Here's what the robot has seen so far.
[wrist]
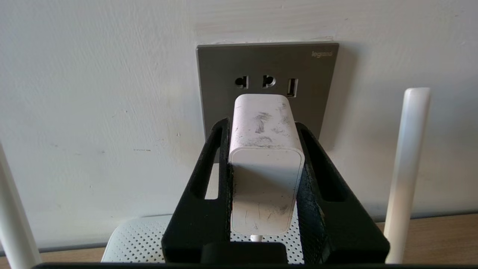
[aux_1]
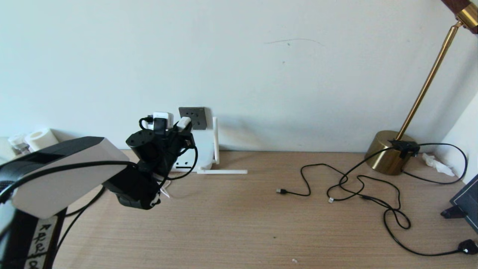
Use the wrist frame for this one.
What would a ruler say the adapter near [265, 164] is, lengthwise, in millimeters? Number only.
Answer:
69
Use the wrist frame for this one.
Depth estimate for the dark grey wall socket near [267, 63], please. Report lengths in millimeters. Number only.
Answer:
152
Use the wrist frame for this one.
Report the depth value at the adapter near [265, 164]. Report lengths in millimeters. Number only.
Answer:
94
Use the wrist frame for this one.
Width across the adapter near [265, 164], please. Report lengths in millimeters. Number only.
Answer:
28
